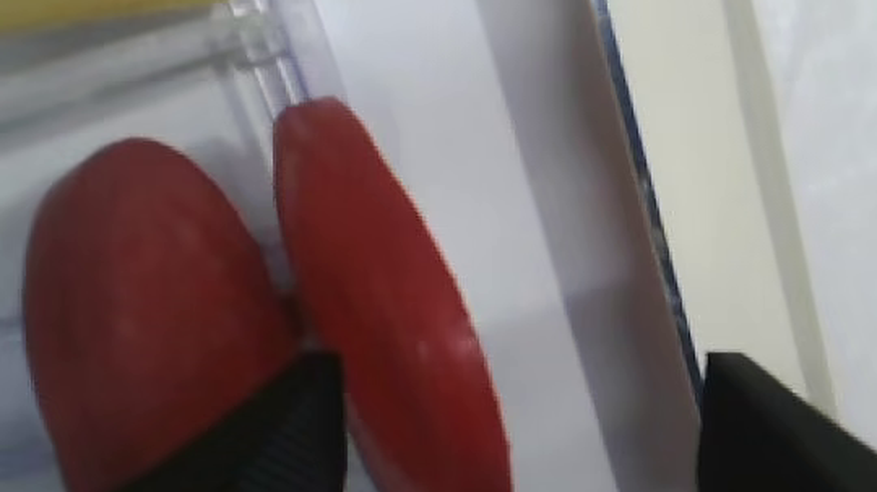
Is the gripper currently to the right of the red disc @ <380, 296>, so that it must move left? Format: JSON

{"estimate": true}

